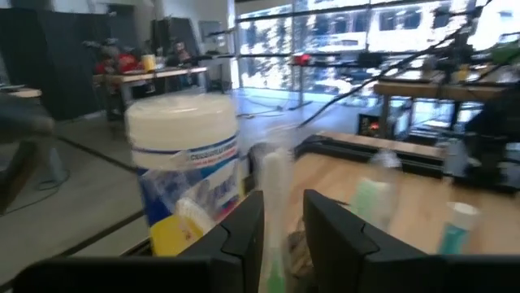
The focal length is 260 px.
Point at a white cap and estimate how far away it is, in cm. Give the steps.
Position in the image: (466, 212)
Edge pixels: (457, 226), (465, 203)
Size in the image = √((465 − 457)² + (226 − 203)²) = 24 px
Physical size ≈ 2.7 cm
Depth = focal length × physical size ÷ size in the image = 260 × 2.7 ÷ 24 = 29.2 cm
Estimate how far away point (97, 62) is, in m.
3.744
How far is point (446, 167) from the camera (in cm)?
51.7
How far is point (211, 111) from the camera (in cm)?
23.5
